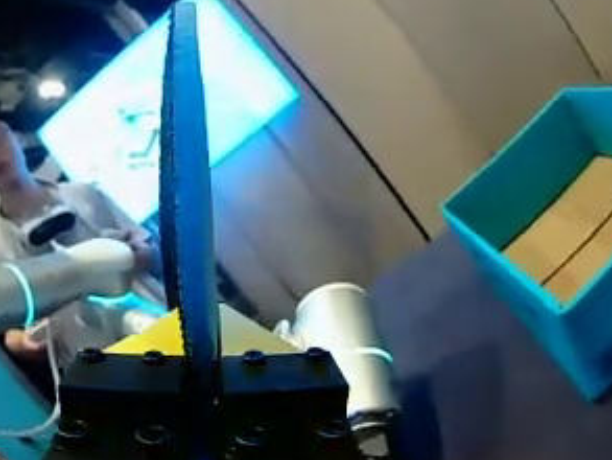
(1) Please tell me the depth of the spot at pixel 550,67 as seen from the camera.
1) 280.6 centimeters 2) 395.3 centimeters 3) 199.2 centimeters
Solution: 3
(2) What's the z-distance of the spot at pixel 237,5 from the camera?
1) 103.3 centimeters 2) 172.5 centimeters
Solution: 2
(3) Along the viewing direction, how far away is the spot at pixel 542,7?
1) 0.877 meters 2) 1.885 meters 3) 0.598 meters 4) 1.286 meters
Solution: 2
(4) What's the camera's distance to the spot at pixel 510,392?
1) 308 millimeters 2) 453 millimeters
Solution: 2
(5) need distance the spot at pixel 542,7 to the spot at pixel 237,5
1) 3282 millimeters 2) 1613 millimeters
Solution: 2
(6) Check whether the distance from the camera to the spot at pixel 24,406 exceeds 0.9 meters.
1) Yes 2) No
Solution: 1
